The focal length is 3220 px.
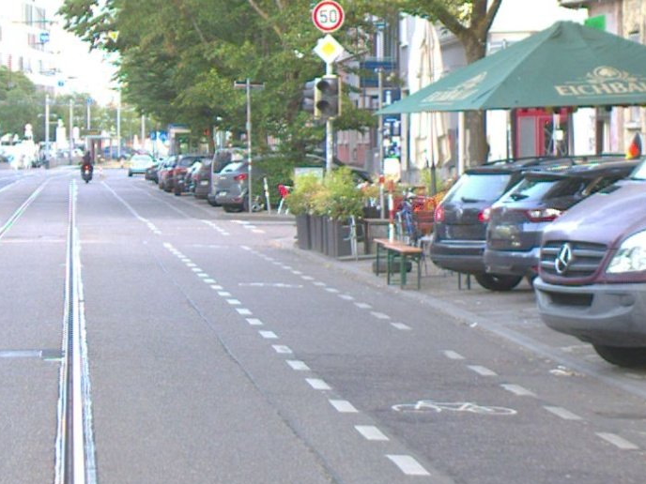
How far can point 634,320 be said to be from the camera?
75.1 feet

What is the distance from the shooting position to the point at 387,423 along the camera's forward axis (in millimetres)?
19132

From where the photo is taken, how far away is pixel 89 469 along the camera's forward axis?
1589cm

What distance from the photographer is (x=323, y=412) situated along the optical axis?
64.8ft

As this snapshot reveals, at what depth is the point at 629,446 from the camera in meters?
18.1
